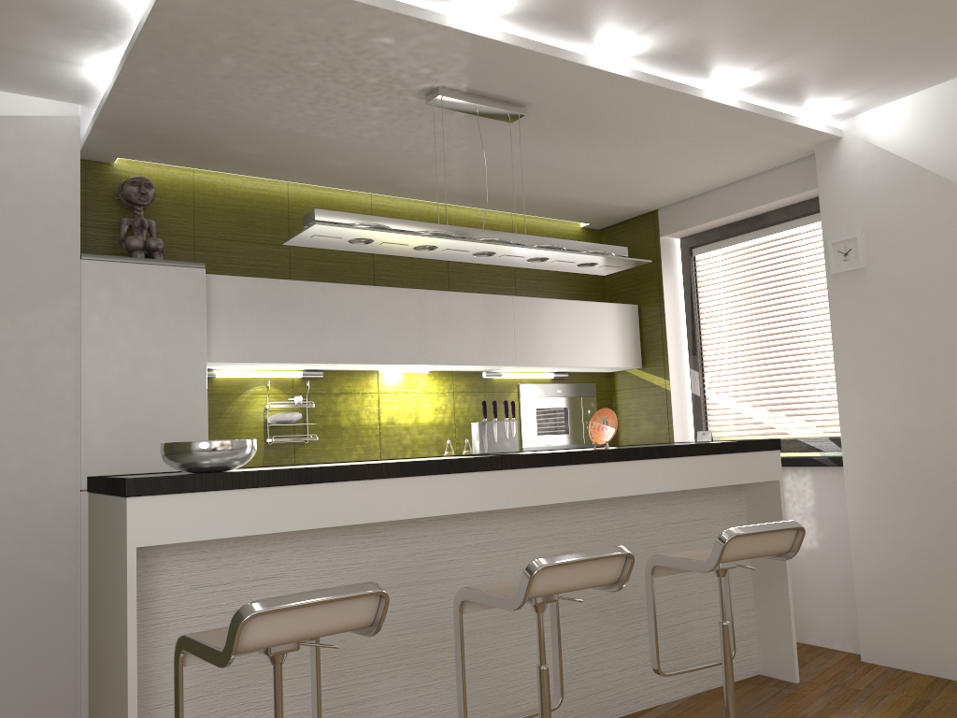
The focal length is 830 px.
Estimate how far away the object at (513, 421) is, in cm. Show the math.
Edges: (514, 400), (513, 437)
Physical size ~ 22.8 cm
Apparent size = sqrt((514 - 513)**2 + (437 - 400)**2) = 37 px
Depth = focal length * physical size / apparent size = 830 * 22.8 / 37 = 511.5 cm
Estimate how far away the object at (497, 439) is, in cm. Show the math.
Edges: (470, 438), (518, 438)
Physical size ~ 29.9 cm
Apparent size = 518 - 470 = 48 px
Depth = focal length * physical size / apparent size = 830 * 29.9 / 48 = 517.0 cm
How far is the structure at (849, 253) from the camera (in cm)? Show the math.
Edges: (854, 233), (854, 270)
Physical size ~ 18.8 cm
Apparent size = 270 - 233 = 37 px
Depth = focal length * physical size / apparent size = 830 * 18.8 / 37 = 421.7 cm
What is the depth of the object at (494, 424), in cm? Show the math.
Edges: (494, 400), (494, 442)
Physical size ~ 26.2 cm
Apparent size = 442 - 400 = 42 px
Depth = focal length * physical size / apparent size = 830 * 26.2 / 42 = 517.8 cm
